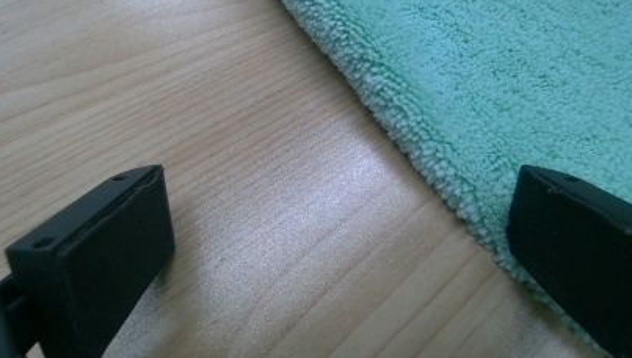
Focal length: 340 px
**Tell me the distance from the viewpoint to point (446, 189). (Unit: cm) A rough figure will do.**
Roughly 9 centimeters from the viewpoint.

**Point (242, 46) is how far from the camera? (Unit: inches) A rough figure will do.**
About 5 inches.

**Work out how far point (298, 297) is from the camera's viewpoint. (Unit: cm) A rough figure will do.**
I'd say 9 centimeters.

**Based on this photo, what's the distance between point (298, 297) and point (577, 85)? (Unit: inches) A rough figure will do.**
Approximately 4 inches.

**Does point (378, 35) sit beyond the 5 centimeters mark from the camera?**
Yes

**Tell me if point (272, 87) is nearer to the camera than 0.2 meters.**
Yes

